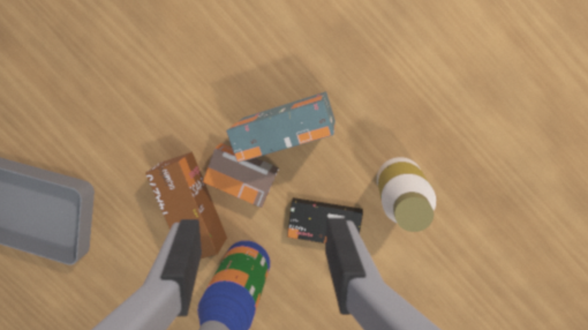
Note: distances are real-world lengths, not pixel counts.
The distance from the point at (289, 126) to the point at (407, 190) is 11 centimetres.
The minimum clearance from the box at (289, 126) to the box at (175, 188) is 7 centimetres.
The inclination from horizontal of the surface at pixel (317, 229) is 0°.
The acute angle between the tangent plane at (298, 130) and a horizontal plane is 0°.
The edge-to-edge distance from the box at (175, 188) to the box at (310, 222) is 7 centimetres.
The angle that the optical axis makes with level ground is 72°.
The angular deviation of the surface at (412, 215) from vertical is 90°.
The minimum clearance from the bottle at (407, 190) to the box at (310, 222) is 3 centimetres.
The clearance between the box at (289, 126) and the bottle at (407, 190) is 7 centimetres.
